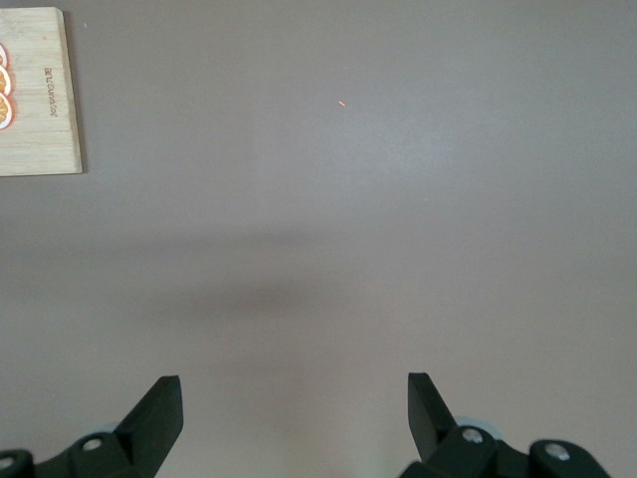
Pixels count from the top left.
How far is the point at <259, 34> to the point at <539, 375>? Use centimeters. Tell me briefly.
The estimated distance from the point at <539, 375> to the point at <259, 34> is 71.1 centimeters.
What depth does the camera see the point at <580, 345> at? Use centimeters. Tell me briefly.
The z-distance from the camera to the point at <580, 345> is 63.4 centimeters.
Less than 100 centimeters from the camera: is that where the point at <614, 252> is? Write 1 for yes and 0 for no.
1
